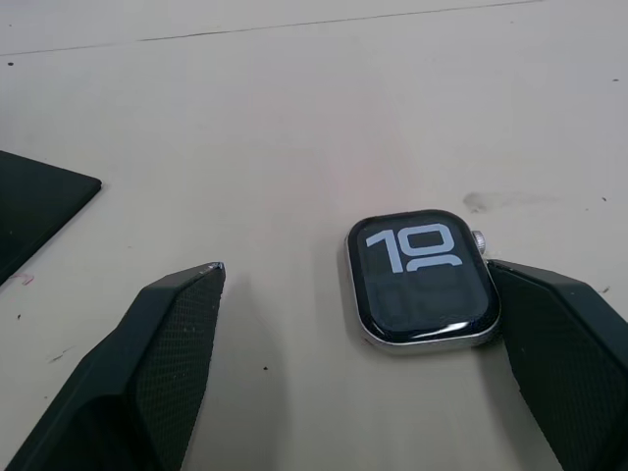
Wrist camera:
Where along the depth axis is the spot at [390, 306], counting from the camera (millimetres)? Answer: 98 millimetres, roughly.
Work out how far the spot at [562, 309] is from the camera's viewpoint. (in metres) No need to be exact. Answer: The depth is 0.07 metres.
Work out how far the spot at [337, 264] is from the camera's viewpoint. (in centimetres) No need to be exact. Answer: Approximately 12 centimetres.
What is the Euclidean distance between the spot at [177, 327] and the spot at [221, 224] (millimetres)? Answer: Looks like 71 millimetres.
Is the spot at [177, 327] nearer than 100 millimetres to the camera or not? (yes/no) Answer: Yes
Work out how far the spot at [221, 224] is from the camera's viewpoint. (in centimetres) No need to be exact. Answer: It's about 14 centimetres away.
